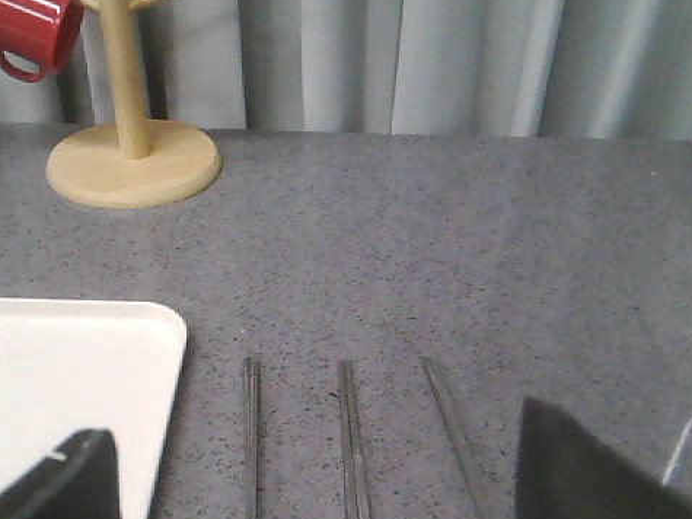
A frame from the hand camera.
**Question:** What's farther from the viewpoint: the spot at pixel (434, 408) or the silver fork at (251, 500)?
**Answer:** spot at pixel (434, 408)

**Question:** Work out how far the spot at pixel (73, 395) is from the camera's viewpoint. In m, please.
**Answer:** 0.409

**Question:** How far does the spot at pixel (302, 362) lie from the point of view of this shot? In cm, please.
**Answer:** 44.7

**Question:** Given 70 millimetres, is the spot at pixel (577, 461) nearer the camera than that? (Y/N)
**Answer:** N

